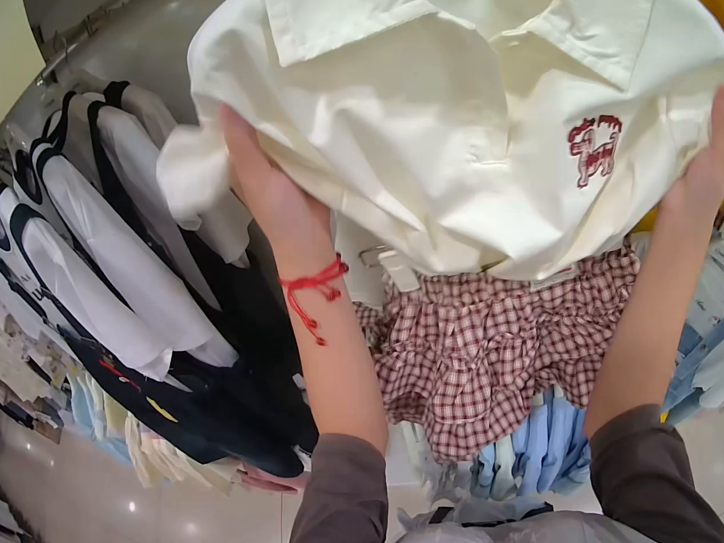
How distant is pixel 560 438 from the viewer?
1.668 ft

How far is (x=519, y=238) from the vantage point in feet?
0.68

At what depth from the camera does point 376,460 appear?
29.2 cm

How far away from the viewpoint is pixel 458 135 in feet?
0.63

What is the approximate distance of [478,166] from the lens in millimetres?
202

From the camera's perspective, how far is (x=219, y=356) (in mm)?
470

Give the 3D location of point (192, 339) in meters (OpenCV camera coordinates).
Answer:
(-0.178, 0.069, 0.329)

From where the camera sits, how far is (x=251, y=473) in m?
0.92

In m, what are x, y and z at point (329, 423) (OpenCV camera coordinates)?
(-0.034, 0.136, 0.297)

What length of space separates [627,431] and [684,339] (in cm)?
47.3

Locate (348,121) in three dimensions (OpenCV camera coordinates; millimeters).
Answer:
(-10, -79, 175)

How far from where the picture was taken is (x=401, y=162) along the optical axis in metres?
0.20

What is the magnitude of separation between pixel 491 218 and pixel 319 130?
120 mm

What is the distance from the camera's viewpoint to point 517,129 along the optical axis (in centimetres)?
18.6

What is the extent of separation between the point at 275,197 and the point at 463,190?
0.12 metres
